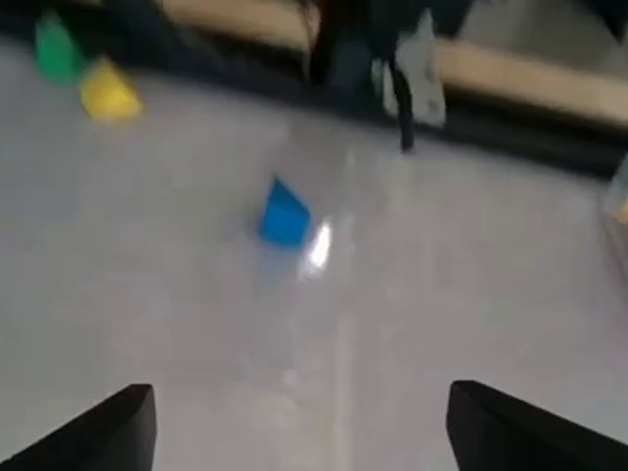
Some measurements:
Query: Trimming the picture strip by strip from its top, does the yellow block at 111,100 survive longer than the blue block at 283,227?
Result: no
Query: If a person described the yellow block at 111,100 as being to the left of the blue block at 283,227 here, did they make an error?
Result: no
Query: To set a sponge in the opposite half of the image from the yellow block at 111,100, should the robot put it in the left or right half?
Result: right
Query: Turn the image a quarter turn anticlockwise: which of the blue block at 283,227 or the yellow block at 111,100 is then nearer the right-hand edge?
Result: the blue block
